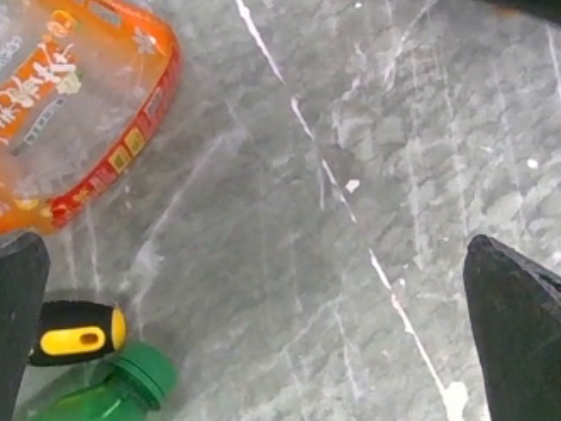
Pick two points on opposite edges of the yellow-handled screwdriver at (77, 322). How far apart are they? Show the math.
Actual size: about 2.8 cm
Edges: (77, 301), (77, 362)
Size in pixels = 362 - 301 = 61 px
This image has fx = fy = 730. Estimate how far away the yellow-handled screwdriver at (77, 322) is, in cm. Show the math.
Depth = focal length * actual size / size in pixels = 730 * 2.8 / 61 = 33.5 cm
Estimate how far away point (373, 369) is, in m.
0.381
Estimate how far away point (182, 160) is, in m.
0.412
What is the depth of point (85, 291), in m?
0.379
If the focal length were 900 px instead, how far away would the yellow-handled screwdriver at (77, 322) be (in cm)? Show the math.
Depth = focal length * actual size / size in pixels = 900 * 2.8 / 61 = 41.3 cm
